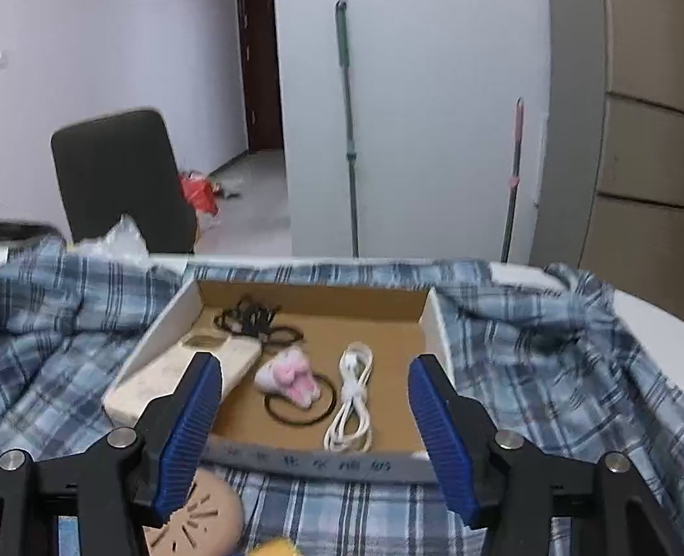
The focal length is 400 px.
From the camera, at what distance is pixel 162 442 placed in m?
0.073

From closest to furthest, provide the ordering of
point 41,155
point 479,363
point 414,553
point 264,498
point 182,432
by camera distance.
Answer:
1. point 182,432
2. point 414,553
3. point 264,498
4. point 479,363
5. point 41,155

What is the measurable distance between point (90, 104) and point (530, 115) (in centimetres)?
220.0

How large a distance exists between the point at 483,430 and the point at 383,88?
1340 millimetres

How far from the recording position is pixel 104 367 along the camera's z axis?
321 mm

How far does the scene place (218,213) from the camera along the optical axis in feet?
8.879

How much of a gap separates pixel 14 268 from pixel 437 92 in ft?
4.199

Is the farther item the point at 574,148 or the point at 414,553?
the point at 574,148

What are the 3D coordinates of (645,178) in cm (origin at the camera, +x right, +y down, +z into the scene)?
(78.2, -23.6, 76.8)

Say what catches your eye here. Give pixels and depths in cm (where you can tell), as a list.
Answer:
- white cable (350, 396)
- pink plush hair tie (289, 377)
- blue plaid shirt (602, 408): 24.5 cm
- tan round perforated disc (200, 531): 18.8 cm
- shallow cardboard box (312, 302): 38.6 cm
- pale phone case (177, 377)

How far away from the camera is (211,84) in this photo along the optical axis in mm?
3143

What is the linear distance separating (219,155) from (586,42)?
3310mm

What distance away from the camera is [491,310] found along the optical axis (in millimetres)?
364

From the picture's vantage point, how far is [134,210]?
102.9 centimetres

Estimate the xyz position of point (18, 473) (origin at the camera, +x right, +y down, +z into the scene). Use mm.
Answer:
(-63, 40, 52)

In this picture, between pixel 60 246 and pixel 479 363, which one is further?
pixel 60 246

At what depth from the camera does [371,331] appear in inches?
14.89

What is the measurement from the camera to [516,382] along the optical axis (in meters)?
0.316
